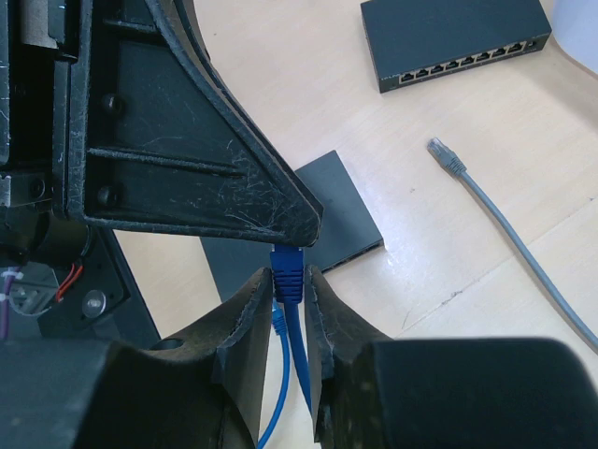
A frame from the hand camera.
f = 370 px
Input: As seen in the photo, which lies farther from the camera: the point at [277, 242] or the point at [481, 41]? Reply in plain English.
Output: The point at [481, 41] is more distant.
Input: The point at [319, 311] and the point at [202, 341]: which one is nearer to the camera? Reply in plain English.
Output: The point at [202, 341], I think.
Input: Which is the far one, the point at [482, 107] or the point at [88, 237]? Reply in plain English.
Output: The point at [88, 237] is the more distant one.
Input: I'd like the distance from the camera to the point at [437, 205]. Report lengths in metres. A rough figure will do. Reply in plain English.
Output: Maybe 0.34 m.
